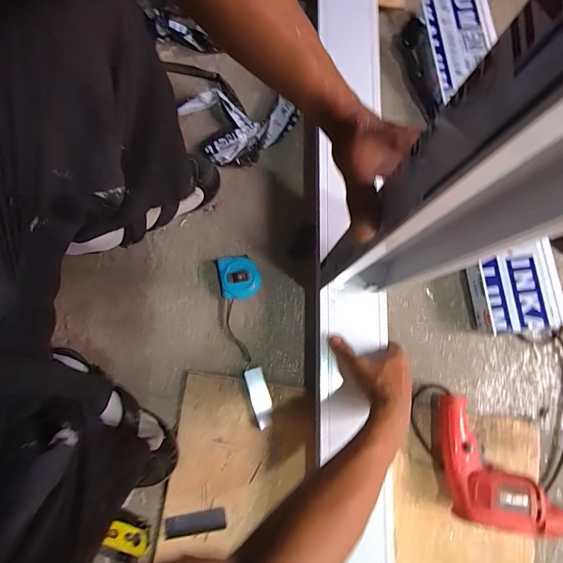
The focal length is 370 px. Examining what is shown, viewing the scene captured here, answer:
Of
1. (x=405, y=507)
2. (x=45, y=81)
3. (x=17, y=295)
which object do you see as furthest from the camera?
(x=405, y=507)

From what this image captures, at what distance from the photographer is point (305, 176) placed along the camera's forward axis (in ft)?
2.237

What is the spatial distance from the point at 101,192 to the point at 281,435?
433 millimetres

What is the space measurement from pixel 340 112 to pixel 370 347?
1.155ft

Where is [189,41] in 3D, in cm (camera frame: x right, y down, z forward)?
(-17.0, -44.5, 68.4)

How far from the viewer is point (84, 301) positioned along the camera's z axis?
2.056ft

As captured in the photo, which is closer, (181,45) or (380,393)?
(380,393)

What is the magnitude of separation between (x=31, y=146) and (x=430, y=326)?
0.587 m

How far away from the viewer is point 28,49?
0.245 metres

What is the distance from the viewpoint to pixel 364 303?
1.843ft

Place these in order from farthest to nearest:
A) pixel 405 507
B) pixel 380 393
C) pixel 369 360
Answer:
pixel 405 507
pixel 369 360
pixel 380 393

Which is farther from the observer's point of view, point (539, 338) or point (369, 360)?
point (539, 338)

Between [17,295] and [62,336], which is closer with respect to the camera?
[17,295]

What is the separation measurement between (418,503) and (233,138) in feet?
2.187

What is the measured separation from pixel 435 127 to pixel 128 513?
659 mm

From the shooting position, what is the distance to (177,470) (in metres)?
0.576

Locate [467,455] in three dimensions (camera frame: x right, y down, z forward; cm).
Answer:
(27.6, 25.7, 54.6)

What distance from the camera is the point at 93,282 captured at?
632mm

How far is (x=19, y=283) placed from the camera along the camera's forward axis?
1.191 feet

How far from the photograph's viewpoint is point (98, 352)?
23.69 inches

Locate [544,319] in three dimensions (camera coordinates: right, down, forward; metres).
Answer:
(0.411, 0.059, 0.578)

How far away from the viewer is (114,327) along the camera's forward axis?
61.5 cm

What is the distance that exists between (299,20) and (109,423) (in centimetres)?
54.1
